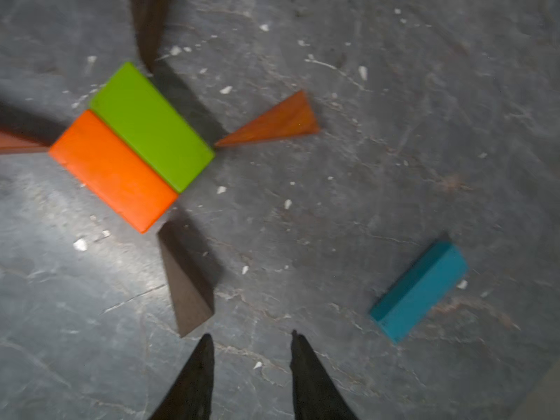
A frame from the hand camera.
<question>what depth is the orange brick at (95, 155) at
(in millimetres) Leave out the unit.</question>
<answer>120</answer>
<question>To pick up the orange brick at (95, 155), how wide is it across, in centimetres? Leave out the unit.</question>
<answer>2.8</answer>
